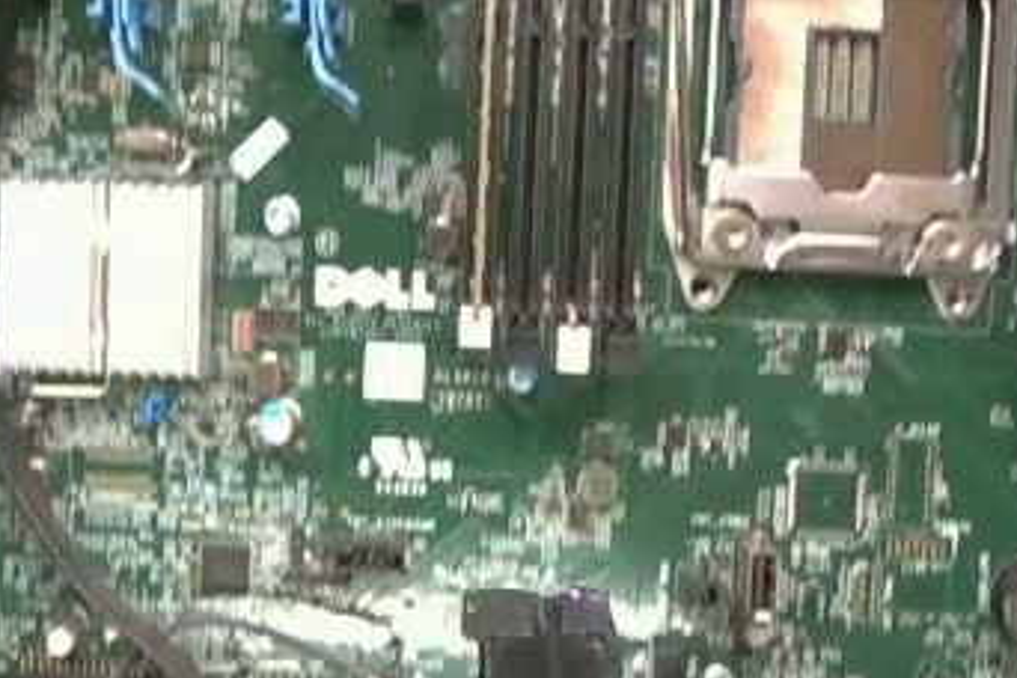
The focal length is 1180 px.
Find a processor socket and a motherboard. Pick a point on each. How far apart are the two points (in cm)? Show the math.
Processor socket: at (843, 55), depth: about 25.3 cm
Motherboard: at (625, 69), depth: about 25.3 cm
Gap in the image plane: about 4.7 cm
Depth gap = 25.3 - 25.3 = 0.0 cm
Total distance = sqrt(gap in the image plane^2 + depth gap^2) = sqrt(4.7^2 + 0.0^2) = 4.7 cm
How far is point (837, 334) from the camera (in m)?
0.256
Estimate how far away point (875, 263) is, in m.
0.252
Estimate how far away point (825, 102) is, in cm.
25.4
